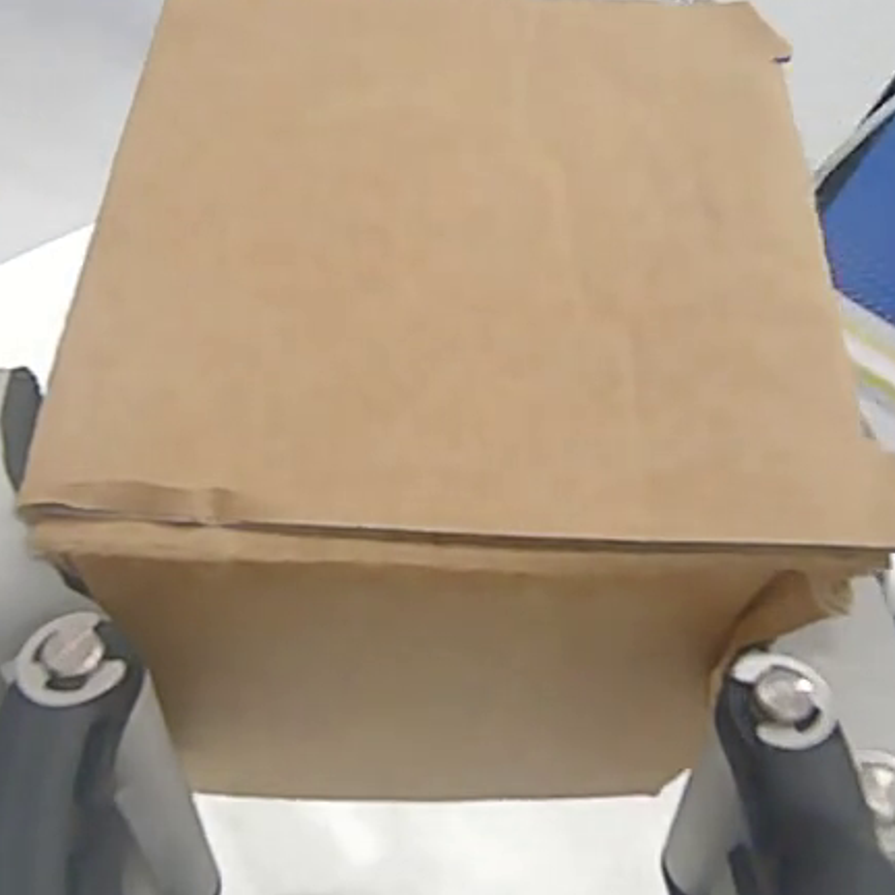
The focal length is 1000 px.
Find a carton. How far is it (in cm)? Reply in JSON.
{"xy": [452, 338], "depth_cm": 9.7}
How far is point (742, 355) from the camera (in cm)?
9.8
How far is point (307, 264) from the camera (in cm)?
10.1
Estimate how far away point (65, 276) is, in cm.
62.1
